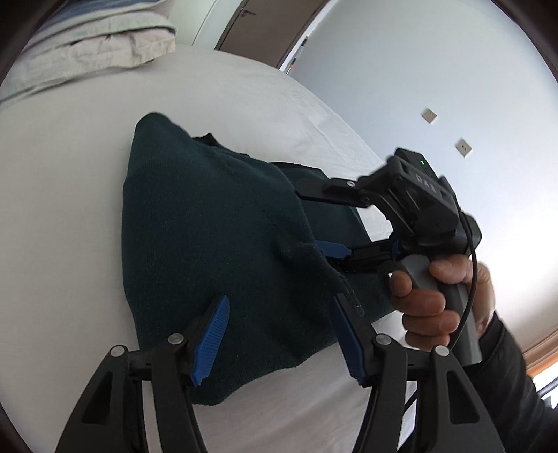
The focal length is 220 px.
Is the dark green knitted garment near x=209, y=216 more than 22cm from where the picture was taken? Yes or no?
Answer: No.
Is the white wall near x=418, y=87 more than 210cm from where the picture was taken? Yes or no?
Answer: No.
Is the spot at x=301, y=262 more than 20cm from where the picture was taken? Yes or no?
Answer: No.
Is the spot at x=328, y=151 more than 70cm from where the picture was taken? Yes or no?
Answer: No.
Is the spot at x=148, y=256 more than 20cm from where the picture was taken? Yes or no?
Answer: No.
